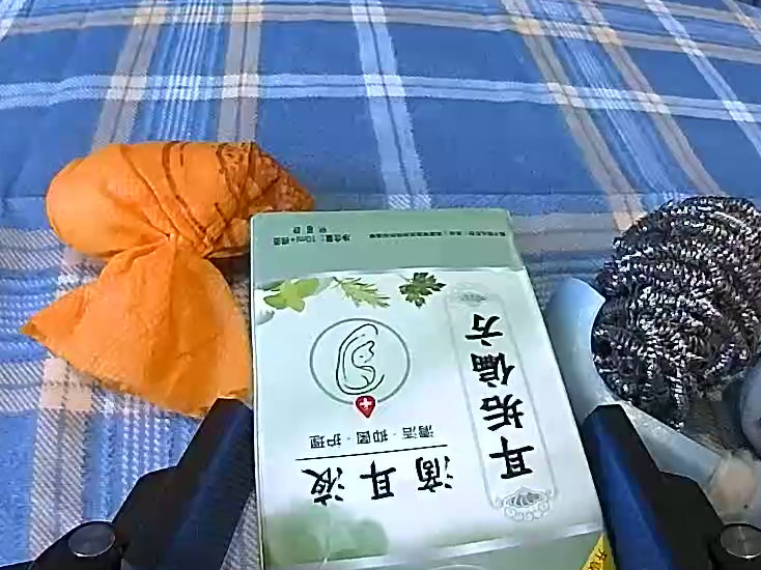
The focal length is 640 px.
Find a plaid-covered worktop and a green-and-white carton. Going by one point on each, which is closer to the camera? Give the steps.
Plaid-covered worktop: pixel (440, 57), depth ~ 22.5 cm
Green-and-white carton: pixel (407, 419), depth ~ 10.6 cm
Depths: 10.6 < 22.5
Closer to the camera: green-and-white carton
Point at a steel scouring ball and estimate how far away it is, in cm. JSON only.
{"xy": [696, 305], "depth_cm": 12.4}
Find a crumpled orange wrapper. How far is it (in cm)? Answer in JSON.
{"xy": [160, 265], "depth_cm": 12.4}
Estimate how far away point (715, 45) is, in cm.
28.5
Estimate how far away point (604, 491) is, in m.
0.100
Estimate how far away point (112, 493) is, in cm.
11.0
